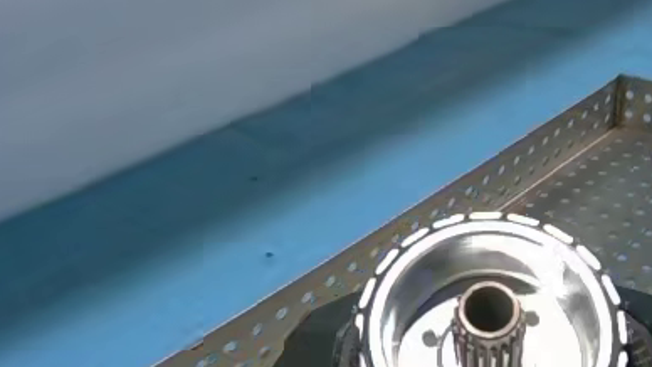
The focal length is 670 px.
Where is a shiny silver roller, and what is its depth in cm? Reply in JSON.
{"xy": [489, 349], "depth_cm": 8.2}
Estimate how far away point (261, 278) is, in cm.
38.9
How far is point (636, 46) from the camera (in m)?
0.632
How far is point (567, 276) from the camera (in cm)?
9.1
